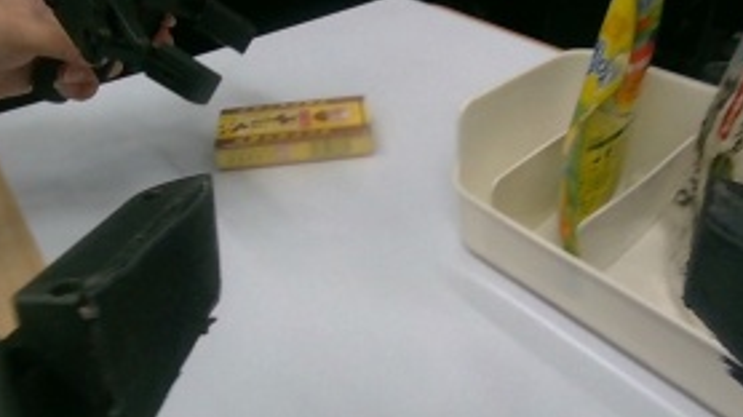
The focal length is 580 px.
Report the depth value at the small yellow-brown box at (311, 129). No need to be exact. 45 cm.
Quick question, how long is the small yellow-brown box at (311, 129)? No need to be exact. 12 cm.
